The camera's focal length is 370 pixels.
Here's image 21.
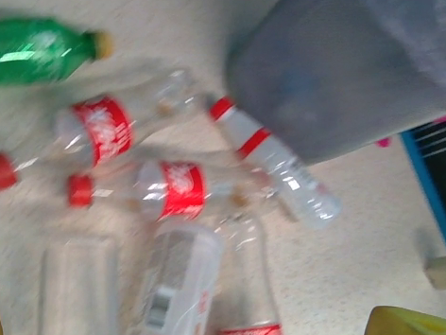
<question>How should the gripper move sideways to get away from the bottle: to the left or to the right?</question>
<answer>right</answer>
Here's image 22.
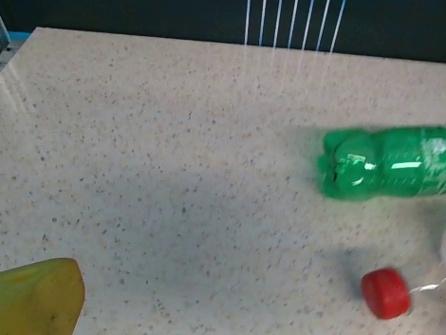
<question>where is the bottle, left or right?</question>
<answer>right</answer>
